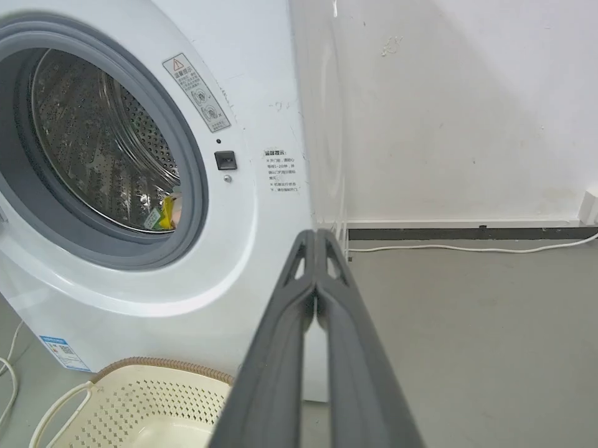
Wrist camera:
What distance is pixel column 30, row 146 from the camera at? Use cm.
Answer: 49.3
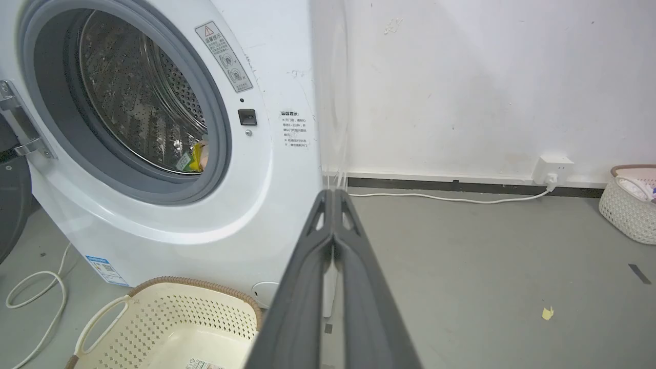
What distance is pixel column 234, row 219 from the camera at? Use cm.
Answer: 45.7
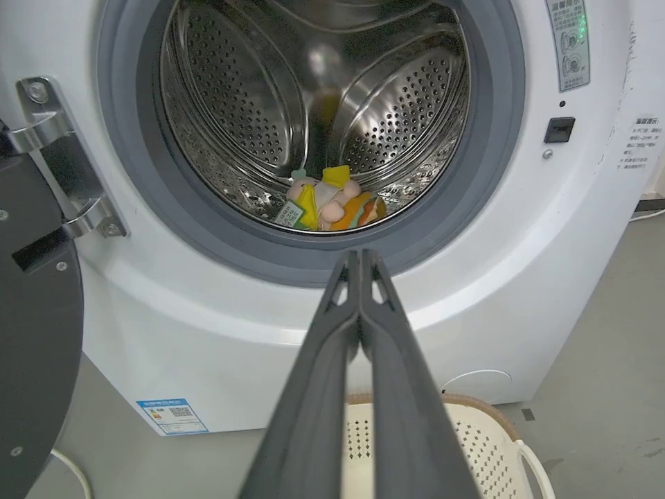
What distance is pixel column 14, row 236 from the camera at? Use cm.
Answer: 26.8
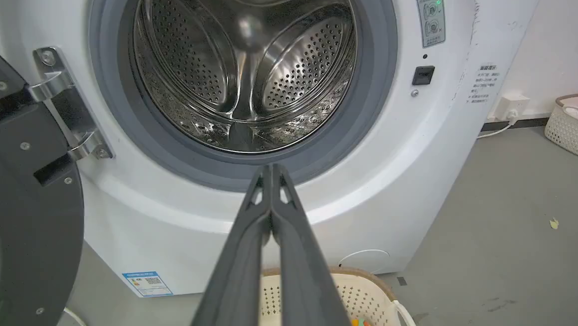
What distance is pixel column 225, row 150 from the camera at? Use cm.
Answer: 44.0
